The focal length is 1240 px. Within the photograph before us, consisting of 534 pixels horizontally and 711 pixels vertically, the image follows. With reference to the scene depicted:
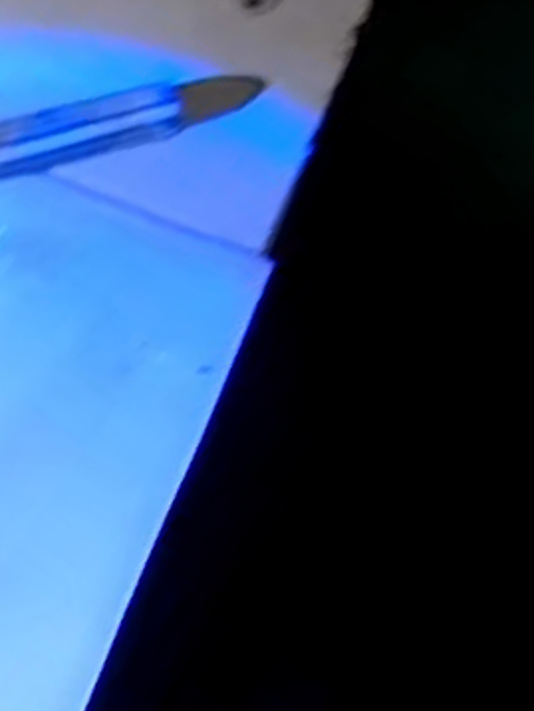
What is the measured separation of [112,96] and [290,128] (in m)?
0.083

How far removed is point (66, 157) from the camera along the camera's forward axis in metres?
0.541

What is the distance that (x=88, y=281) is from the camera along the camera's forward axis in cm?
54.3

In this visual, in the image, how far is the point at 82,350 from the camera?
1.764 ft

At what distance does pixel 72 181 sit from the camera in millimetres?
542

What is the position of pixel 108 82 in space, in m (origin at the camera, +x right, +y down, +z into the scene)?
(-0.072, -0.122, 0.547)

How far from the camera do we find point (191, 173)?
0.549 metres

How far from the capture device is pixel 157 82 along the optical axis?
1.777 feet

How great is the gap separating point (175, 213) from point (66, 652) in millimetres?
187

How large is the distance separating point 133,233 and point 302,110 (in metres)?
0.095

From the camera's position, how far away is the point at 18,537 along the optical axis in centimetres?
51.5

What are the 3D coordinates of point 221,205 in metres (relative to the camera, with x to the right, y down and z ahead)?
(-0.020, -0.067, 0.551)

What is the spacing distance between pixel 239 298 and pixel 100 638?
0.149 meters

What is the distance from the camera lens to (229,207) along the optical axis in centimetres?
55.1

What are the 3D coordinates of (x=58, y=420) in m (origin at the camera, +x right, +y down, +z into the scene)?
(-0.088, 0.027, 0.529)

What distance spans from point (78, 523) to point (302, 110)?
0.674 feet

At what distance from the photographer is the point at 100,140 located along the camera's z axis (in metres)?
0.541
